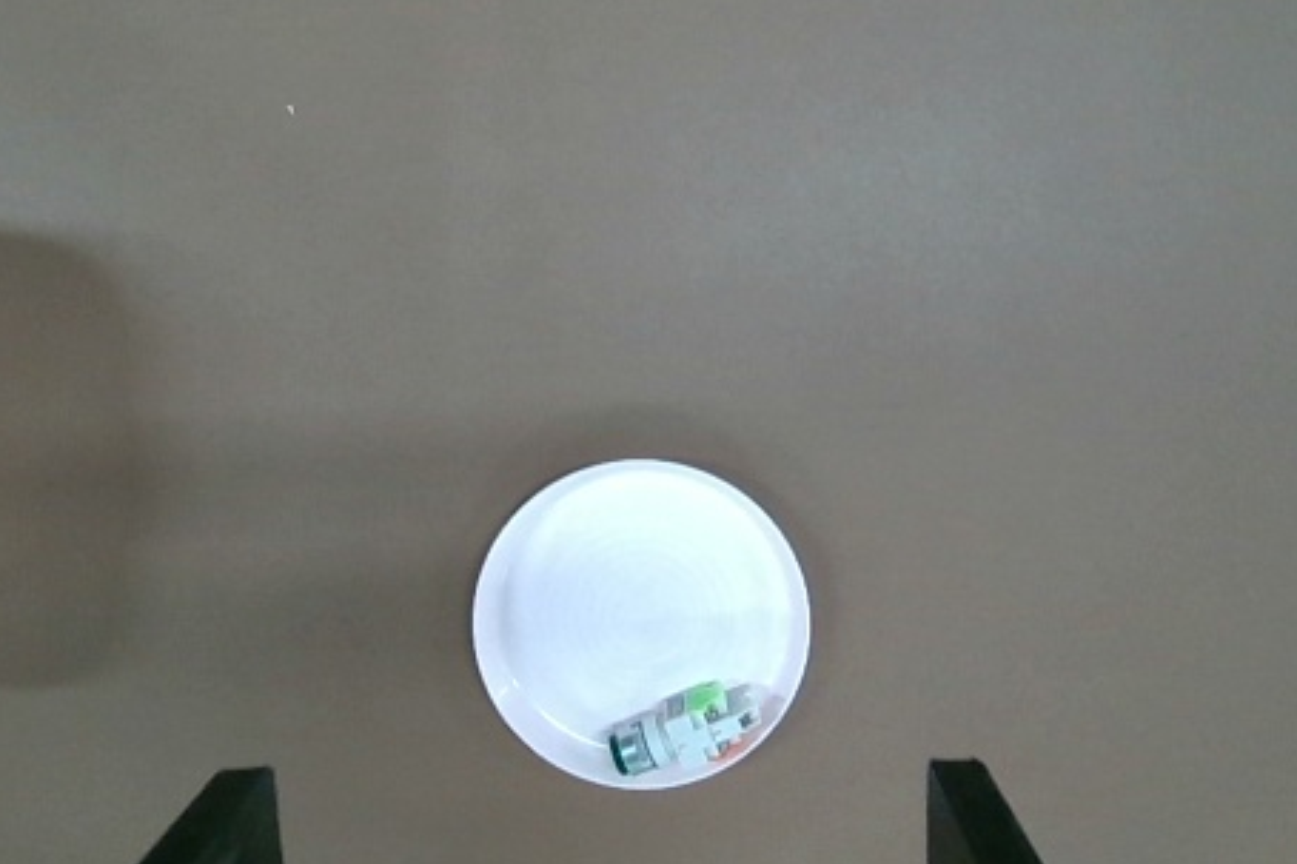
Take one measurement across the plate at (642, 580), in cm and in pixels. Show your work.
Actual span ~ 18.4 cm
Opposite edges: (474, 624), (808, 624)
Span in the image = 808 - 474 = 334 px
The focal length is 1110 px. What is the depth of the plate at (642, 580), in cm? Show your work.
Depth = focal length * actual span / span in the image = 1110 * 18.4 / 334 = 61.1 cm
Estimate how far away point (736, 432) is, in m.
0.61
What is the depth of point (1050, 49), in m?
0.59
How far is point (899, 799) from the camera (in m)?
0.63
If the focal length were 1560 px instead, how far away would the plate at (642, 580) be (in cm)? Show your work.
Depth = focal length * actual span / span in the image = 1560 * 18.4 / 334 = 85.9 cm
